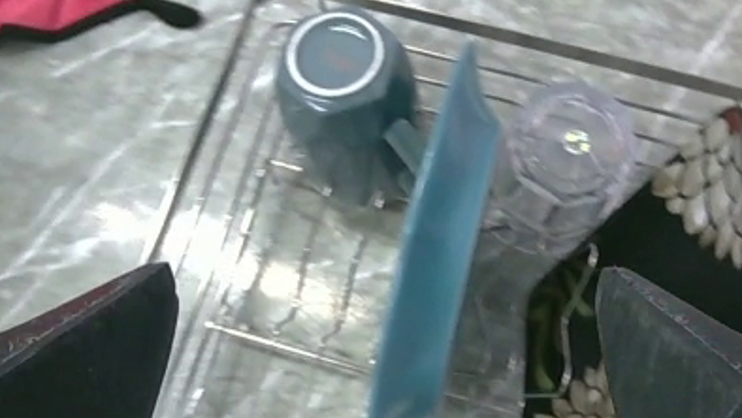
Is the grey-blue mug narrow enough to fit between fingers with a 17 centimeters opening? yes
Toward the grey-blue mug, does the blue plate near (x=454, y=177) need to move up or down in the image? up
